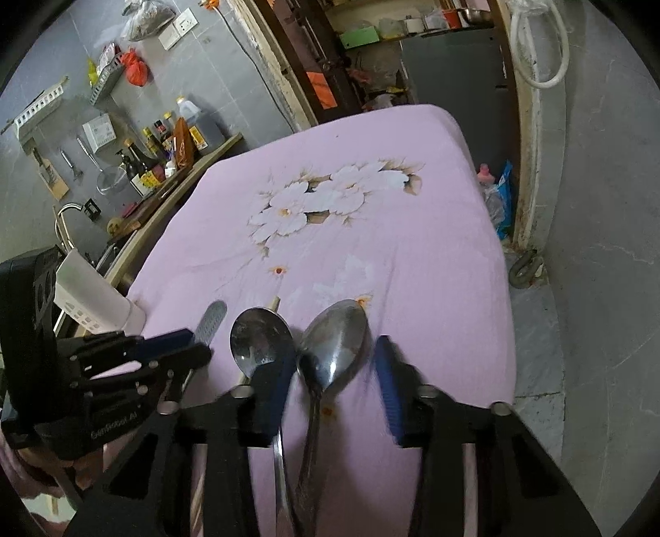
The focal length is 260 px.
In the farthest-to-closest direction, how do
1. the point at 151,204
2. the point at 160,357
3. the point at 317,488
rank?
the point at 151,204 > the point at 160,357 > the point at 317,488

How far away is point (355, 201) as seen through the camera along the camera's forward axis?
21.6 centimetres

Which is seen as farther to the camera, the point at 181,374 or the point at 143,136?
the point at 143,136

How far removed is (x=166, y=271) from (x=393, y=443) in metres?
0.328

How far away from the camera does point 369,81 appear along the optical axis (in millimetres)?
1423

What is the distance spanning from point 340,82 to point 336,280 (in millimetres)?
1461

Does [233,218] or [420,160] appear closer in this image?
[420,160]

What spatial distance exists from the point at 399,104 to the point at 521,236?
1130mm

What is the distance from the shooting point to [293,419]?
0.111 m

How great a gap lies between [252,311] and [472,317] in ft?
0.385

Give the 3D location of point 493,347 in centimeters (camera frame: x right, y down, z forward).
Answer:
(8.1, 3.8, 10.2)

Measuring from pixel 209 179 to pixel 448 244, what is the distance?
1.540 feet

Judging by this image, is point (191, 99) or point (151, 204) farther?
point (191, 99)

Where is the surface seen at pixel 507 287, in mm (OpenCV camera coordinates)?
(107, 10, 127)

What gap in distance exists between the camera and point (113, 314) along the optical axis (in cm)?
20.9

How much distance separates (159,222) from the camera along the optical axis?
1.723ft

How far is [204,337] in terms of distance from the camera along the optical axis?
177 millimetres

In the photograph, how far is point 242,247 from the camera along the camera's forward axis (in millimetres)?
243

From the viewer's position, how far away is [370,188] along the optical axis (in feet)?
0.730

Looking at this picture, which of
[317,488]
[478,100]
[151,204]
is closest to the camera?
[317,488]

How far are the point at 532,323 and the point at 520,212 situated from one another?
1.371 ft

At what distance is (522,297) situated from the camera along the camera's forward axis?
75.2cm

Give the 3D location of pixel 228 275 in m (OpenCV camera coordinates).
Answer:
(-0.092, 0.006, 0.218)
